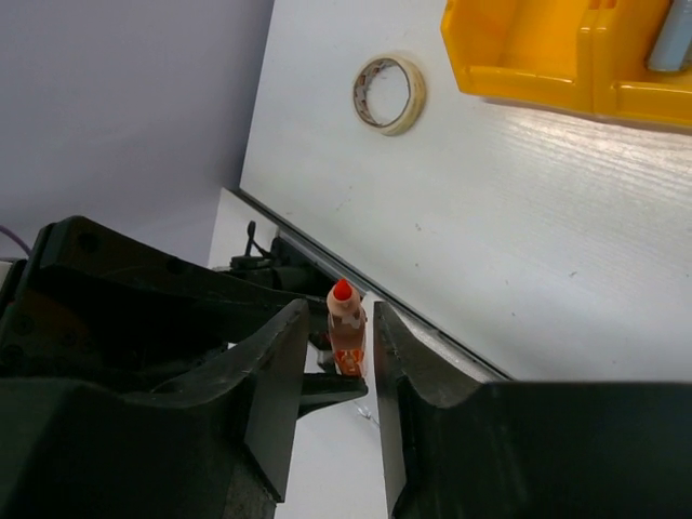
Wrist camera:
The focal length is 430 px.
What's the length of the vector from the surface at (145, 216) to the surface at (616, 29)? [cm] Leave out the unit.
68
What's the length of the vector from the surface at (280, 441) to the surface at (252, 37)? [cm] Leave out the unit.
72
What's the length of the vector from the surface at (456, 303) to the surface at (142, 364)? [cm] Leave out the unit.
32
